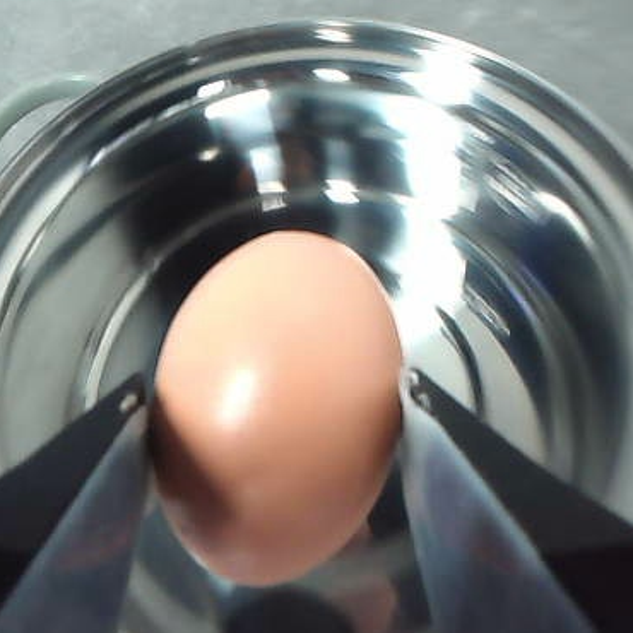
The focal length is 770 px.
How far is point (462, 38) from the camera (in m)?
0.451
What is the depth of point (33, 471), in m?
0.094
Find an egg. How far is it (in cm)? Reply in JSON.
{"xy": [276, 408], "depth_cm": 10.9}
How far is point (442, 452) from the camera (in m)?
0.104
